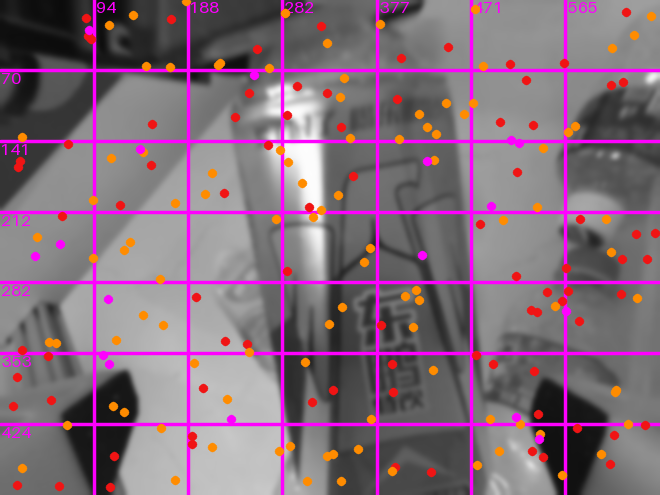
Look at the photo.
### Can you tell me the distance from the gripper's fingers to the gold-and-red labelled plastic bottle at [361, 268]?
3.1 centimeters.

